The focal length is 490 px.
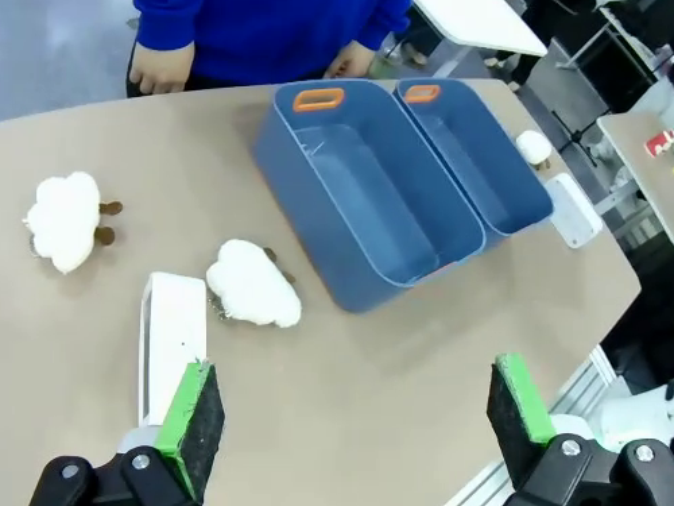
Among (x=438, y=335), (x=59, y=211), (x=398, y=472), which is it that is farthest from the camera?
(x=438, y=335)

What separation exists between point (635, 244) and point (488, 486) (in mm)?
2849

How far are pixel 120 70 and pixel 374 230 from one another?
56.75 inches

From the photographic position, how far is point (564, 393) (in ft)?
2.892

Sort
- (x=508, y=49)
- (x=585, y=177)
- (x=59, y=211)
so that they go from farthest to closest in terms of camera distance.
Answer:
(x=585, y=177) > (x=508, y=49) > (x=59, y=211)

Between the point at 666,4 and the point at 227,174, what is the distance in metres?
4.728

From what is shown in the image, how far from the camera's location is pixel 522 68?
3027mm

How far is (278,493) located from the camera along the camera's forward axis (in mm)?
421

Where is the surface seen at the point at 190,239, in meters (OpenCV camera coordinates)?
(-0.155, -0.014, 0.504)

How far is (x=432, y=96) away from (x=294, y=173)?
360 millimetres

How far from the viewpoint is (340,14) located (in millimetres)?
684

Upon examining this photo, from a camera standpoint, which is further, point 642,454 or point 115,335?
point 115,335

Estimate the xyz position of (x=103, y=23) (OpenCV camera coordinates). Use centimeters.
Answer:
(-94.6, -90.7, 165.7)

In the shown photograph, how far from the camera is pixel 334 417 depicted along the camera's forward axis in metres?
0.488

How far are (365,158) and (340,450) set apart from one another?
15.69 inches

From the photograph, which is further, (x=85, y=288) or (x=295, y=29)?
(x=295, y=29)

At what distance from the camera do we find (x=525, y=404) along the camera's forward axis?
112 millimetres

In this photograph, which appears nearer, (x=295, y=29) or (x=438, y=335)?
(x=438, y=335)

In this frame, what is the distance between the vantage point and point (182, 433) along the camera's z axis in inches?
4.18

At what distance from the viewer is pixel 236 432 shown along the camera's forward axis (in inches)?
17.05

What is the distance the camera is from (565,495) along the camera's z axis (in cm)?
8.0

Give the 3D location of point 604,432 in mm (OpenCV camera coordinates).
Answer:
(544, 372, 853)

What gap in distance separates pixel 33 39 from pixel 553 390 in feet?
6.346
